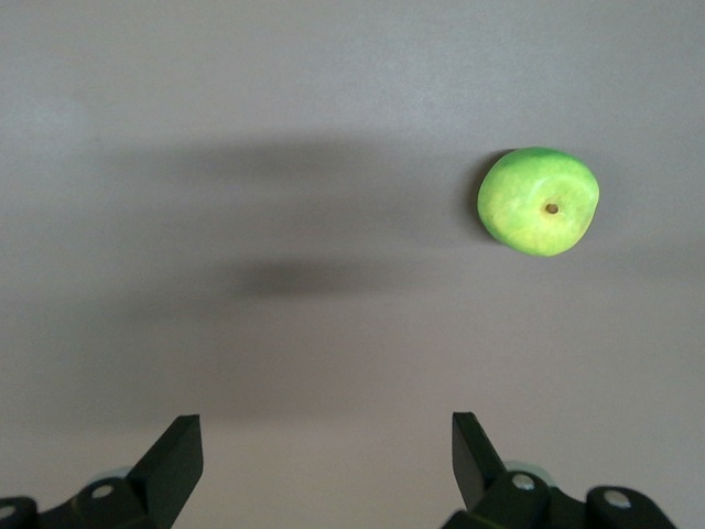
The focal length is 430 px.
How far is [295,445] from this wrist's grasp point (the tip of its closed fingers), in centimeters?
30.9

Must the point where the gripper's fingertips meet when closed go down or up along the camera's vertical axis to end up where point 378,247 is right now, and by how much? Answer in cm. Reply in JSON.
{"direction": "up", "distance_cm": 7.6}

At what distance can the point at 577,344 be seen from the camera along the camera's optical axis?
400 millimetres

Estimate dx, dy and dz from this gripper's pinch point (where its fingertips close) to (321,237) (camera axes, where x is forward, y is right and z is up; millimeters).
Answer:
(208, -19, 85)

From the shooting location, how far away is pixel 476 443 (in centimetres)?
12.4

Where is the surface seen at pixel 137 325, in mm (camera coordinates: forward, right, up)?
(400, -206, -56)

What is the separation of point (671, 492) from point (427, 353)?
317 millimetres

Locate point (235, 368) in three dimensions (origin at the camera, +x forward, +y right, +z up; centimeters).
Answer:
(41.3, -11.6, -9.9)

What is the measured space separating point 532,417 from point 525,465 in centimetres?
6.2

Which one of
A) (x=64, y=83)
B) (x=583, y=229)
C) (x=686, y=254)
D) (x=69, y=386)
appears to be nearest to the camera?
(x=583, y=229)

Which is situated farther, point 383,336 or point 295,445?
point 295,445

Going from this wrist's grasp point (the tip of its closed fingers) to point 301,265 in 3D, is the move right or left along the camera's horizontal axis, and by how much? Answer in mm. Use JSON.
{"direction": "left", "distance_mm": 37}

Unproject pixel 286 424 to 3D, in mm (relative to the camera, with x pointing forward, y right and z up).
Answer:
(433, -69, -162)

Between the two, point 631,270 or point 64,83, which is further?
point 631,270

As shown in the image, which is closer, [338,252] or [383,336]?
[338,252]

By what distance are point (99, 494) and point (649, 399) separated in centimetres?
48.0

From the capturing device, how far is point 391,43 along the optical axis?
323mm

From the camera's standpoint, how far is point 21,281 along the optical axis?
38.7 centimetres

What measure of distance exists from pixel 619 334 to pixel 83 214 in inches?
19.58

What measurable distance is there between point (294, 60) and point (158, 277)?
0.222 m

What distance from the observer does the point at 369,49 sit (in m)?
0.324

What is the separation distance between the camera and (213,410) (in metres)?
0.429

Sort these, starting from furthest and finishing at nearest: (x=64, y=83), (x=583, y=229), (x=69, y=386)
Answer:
(x=69, y=386)
(x=64, y=83)
(x=583, y=229)

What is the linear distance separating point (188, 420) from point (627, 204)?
1.229 feet

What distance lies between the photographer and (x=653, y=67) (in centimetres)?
32.5

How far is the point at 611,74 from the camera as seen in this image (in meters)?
0.327

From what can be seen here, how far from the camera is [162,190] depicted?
0.360m
